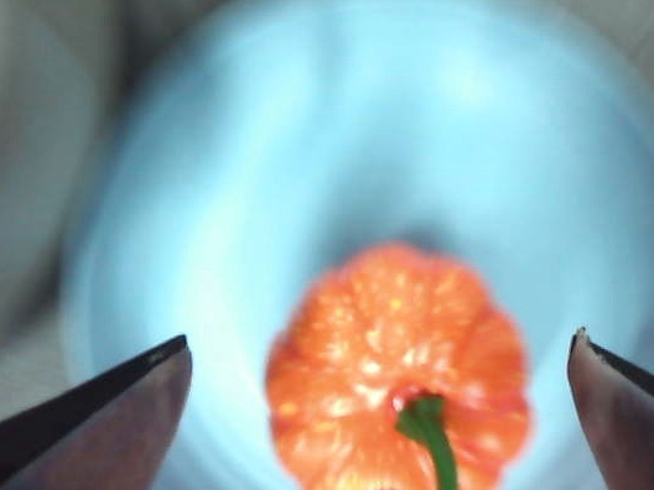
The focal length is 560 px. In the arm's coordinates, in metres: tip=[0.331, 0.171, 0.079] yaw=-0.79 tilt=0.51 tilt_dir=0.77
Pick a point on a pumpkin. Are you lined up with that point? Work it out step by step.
Pumpkin: at (400, 379)
Where the gripper would land: (380, 347)
Gap right in the picture ≈ 0.006 m
Gap up in the picture ≈ -0.008 m
Picture right, in the arm's axes = (cos(yaw), sin(yaw)) = (cos(-0.79), sin(-0.79)) = (0.704, -0.710)
Picture up, in the arm's axes = (-sin(yaw), cos(yaw)) = (0.710, 0.704)
Move = gap right × picture right + gap up × picture up = 0.006 × (0.704, -0.710) + (-0.008) × (0.710, 0.704) = (-0.001, -0.010) m
Target = tip + move = (0.331, 0.171) + (-0.001, -0.010) = (0.330, 0.161) m
Distance to move = √((-0.001)² + (-0.010)²) = 0.010 m
Lined up (within 0.02 m)? 0.010 < 0.02, so yes
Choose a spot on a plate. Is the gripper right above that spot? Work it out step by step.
Plate: at (384, 134)
Where the gripper would land: (380, 347)
Gap right in the picture ≈ 0.001 m
Gap up in the picture ≈ 0.074 m
Picture right, in the arm's axes = (cos(yaw), sin(yaw)) = (cos(-0.79), sin(-0.79)) = (0.704, -0.710)
Picture up, in the arm's axes = (-sin(yaw), cos(yaw)) = (0.710, 0.704)
Move = gap right × picture right + gap up × picture up = 0.001 × (0.704, -0.710) + 0.074 × (0.710, 0.704) = (0.053, 0.051) m
Target = tip + move = (0.331, 0.171) + (0.053, 0.051) = (0.384, 0.222) m
Distance to move = √(0.053² + 0.051²) = 0.074 m
Lined up (within 0.02 m)? 0.074 ≥ 0.02, so no
